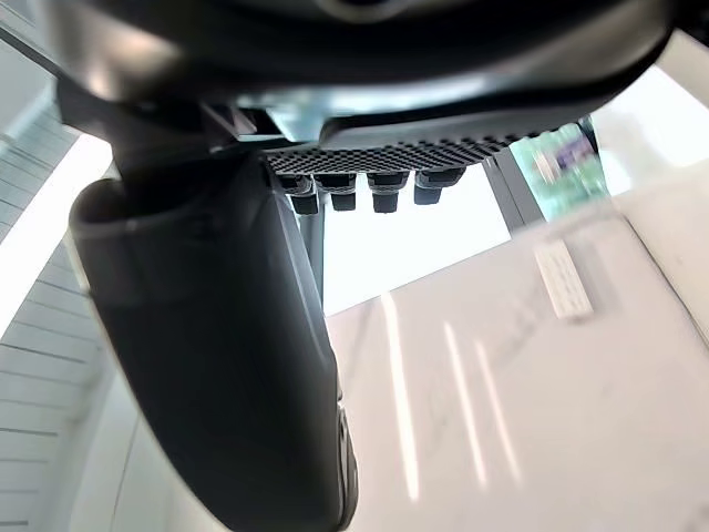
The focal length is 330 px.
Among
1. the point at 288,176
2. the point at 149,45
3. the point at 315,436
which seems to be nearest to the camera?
the point at 149,45

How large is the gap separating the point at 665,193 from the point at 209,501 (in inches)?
25.75

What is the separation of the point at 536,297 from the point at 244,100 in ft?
2.968

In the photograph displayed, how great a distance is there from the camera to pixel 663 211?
52.2 cm

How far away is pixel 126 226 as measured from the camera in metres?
0.043

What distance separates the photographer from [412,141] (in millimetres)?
63

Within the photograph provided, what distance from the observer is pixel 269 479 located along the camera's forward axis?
0.060 metres

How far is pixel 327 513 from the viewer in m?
0.068

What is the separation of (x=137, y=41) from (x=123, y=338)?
0.128 feet

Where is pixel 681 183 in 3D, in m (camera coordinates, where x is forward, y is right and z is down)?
(0.422, 0.414, -0.114)

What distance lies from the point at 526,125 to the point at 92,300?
0.237ft

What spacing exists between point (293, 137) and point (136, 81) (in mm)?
24

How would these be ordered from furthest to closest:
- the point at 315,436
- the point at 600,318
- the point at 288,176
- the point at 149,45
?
the point at 600,318 > the point at 288,176 > the point at 315,436 > the point at 149,45

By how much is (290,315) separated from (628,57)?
0.064m

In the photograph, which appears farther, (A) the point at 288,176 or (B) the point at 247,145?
(A) the point at 288,176

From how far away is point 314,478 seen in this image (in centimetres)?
6.4

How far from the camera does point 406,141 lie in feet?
0.207

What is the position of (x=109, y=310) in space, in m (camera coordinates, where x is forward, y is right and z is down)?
(0.046, -0.035, 0.005)

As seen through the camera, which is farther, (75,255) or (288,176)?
(288,176)

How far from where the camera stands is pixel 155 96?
0.046m

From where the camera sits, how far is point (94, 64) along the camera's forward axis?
4.3 cm

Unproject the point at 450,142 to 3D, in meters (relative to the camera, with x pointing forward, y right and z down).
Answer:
(0.064, 0.017, -0.025)

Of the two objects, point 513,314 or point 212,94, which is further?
point 513,314
